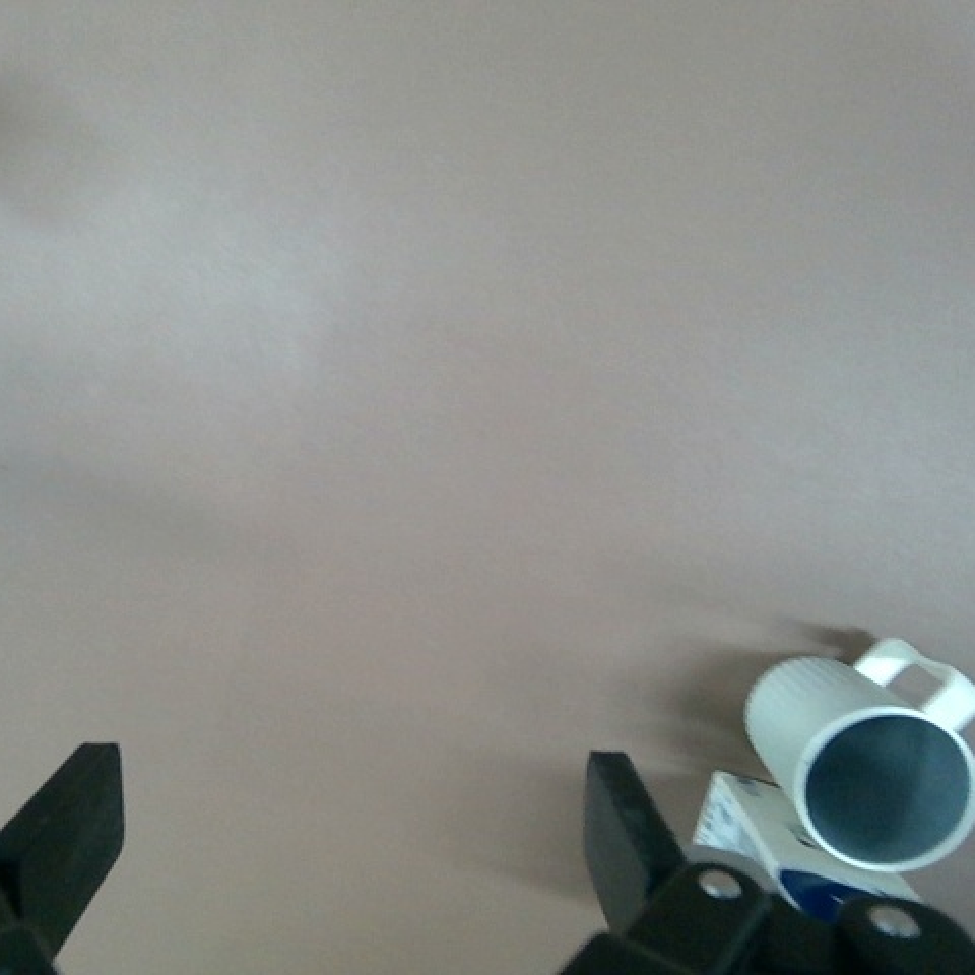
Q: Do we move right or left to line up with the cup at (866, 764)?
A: Right.
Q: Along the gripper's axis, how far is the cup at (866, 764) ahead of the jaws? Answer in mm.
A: 271 millimetres.
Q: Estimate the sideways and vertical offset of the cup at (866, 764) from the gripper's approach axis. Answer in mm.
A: 272 millimetres right; 115 millimetres down.
